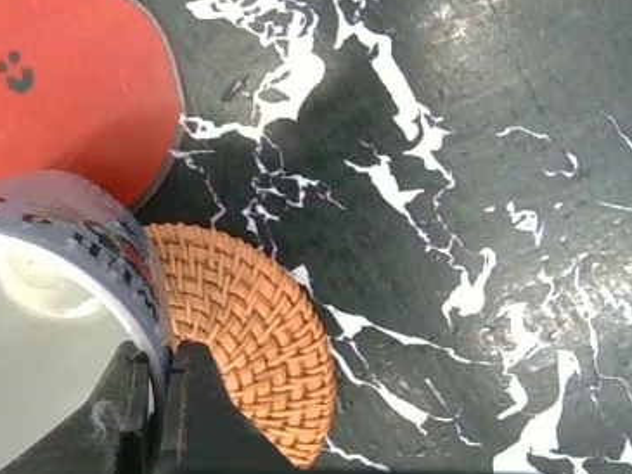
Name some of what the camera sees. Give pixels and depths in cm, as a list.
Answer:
- pinkish-red coaster (42, 82): 21.5 cm
- orange woven coaster (257, 341): 22.5 cm

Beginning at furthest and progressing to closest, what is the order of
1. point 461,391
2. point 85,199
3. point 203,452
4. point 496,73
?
point 461,391 → point 496,73 → point 85,199 → point 203,452

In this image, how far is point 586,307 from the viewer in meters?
0.221

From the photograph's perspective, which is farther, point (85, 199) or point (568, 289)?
point (568, 289)

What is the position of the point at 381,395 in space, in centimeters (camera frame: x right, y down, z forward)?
(1.9, 4.8, 23.1)

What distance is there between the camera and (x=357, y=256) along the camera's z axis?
222 millimetres

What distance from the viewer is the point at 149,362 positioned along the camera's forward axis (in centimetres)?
12.4

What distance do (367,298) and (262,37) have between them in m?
0.080

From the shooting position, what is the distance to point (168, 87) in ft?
0.702

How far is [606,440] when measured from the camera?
0.754ft

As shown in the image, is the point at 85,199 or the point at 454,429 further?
the point at 454,429

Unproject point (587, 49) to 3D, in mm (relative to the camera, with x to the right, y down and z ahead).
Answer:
(68, -48, 206)

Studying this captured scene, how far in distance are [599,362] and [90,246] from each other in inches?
6.10

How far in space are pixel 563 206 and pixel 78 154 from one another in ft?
0.454

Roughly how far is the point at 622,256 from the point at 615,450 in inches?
2.30

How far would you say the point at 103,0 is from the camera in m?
0.210

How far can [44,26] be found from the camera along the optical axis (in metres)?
0.212

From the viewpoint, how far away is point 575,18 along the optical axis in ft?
0.672
